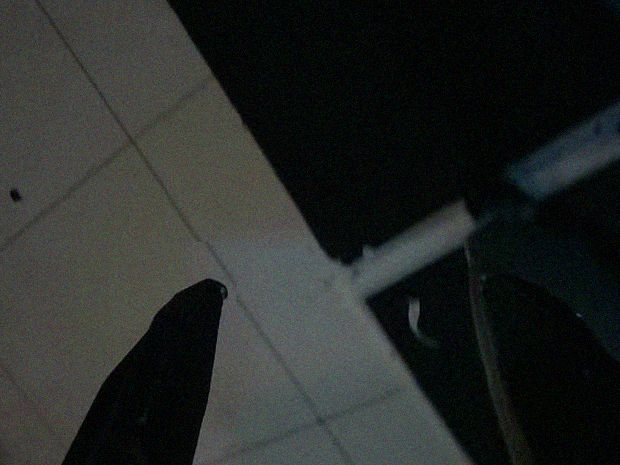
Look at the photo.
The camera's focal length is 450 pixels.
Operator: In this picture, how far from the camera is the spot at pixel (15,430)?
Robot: Approx. 39.1 in.
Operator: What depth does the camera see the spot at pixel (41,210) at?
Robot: Approx. 34.0 in.
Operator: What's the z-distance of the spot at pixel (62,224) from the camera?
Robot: Approx. 33.6 in.
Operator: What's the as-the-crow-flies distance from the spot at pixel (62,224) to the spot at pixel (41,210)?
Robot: Approx. 2.2 in.
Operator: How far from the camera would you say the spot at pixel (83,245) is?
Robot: Approx. 33.7 in.
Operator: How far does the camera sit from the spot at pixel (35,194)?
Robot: Approx. 34.0 in.
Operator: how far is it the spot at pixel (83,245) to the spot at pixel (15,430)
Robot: Approx. 19.3 in.
